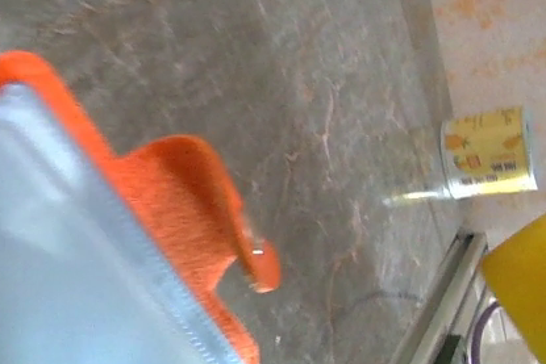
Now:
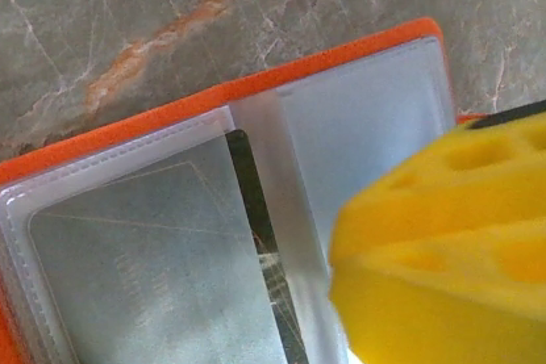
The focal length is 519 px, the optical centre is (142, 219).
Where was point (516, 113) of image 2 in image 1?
moved
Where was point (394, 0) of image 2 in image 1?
[202, 61]
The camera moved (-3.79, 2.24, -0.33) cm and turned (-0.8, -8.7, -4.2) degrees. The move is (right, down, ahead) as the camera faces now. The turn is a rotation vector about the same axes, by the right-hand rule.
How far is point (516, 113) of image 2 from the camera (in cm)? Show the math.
Match in image 1: it moved, so can't triangulate
Depth by eye: about 10.6 cm
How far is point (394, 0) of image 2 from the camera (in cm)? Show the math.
Match in image 1: (202, 61)
Lens distortion: small
With the camera's turn undone = (202, 61) rotated by (0.8, 8.7, 4.2) degrees = (297, 56)
Shift in x = 297 - 394 = -97 px
Pixels from centre = 297 - 142 = 155 px
Depth = (focal length * move right - pixels from centre * move ahead) / shift = (519 * (-3.79) - 155 * (-0.33)) / (-97) = (-1967.01 - (-51.15)) / (-97) = -1915.86 / (-97) = 19.8 cm
